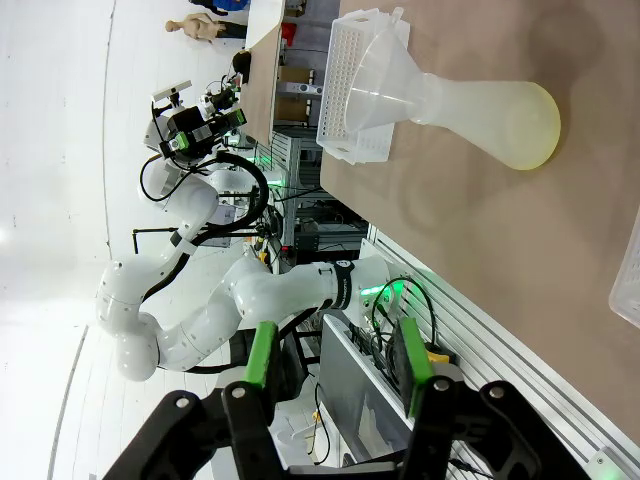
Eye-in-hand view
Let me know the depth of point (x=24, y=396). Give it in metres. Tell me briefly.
The image puts point (x=24, y=396) at a depth of 2.18m.
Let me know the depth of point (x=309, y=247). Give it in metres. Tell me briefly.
Point (x=309, y=247) sits 2.17m from the camera.
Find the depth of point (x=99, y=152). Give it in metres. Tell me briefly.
The depth of point (x=99, y=152) is 3.41m.
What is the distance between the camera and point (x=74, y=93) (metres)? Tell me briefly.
The scene depth at point (x=74, y=93) is 3.03m.
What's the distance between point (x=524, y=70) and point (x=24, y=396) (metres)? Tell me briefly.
Taking depth into account, point (x=524, y=70) and point (x=24, y=396) are 3.71m apart.
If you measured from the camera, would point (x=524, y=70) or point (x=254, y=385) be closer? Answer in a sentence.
Between point (x=524, y=70) and point (x=254, y=385), the one that comes first in depth is point (x=254, y=385).
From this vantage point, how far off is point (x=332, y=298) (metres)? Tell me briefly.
From the lens, point (x=332, y=298) is about 0.87m away.
